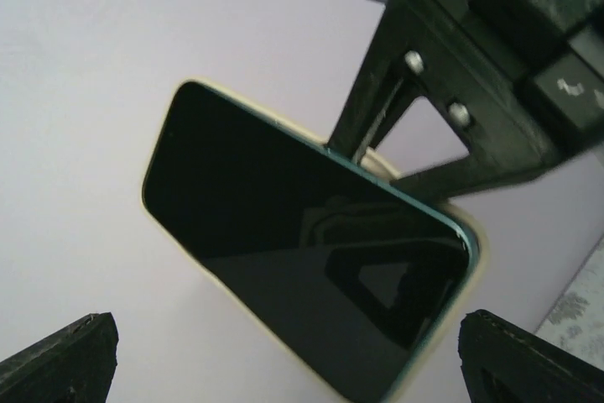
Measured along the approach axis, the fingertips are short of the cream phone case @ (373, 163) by 5.6 cm.
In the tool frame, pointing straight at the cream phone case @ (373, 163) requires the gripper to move up.
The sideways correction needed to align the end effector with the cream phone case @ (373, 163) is 3.2 cm right.
